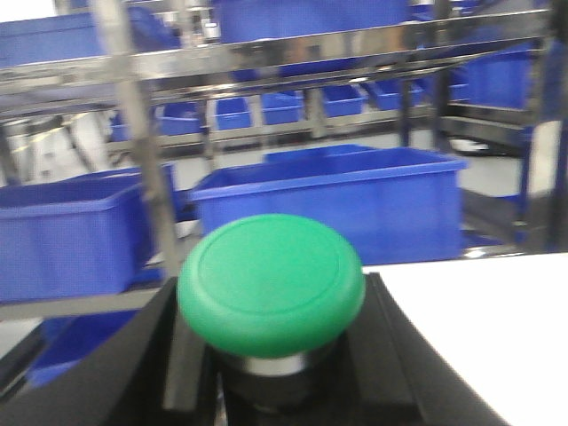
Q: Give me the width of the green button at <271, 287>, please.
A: Around 3.6 cm across.
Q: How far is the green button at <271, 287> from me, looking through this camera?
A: It's roughly 8.1 cm from the lens.
